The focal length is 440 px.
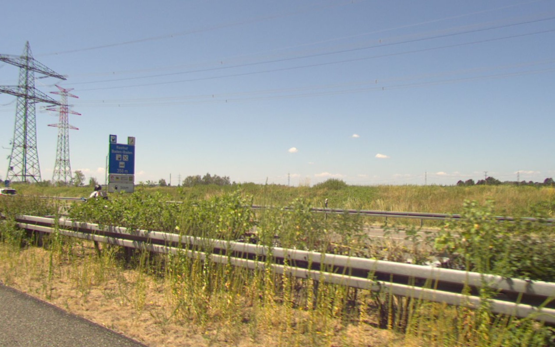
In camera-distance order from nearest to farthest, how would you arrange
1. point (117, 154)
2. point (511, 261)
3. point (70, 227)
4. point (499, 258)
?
point (511, 261) < point (499, 258) < point (70, 227) < point (117, 154)

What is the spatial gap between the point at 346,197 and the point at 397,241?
25.7 m

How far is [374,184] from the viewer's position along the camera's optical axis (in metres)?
31.6

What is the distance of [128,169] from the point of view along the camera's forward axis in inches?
1880

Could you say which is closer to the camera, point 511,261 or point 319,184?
point 511,261

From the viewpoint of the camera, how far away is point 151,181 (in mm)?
8016

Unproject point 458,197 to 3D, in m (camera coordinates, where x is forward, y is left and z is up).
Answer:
(25.99, -10.69, -1.39)

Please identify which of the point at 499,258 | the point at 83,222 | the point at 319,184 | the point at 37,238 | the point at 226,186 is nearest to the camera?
the point at 499,258

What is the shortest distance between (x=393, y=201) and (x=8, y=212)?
2226 centimetres

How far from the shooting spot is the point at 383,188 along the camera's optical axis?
98.9ft

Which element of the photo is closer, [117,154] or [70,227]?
[70,227]

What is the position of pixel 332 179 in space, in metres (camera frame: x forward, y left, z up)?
(32.76, -4.11, -0.44)

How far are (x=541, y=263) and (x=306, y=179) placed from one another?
32.0m

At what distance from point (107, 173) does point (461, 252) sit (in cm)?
4598

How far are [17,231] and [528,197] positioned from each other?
23.8 metres

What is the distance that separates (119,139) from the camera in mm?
46391

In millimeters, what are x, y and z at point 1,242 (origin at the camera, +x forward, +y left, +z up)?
(11010, 7049, -1718)

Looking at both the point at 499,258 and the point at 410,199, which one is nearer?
the point at 499,258

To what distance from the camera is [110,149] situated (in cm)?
4628

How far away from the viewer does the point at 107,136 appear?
4561 cm

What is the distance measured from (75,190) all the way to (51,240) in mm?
52476

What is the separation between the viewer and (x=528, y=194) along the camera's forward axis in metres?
23.9

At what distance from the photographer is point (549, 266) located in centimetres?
316
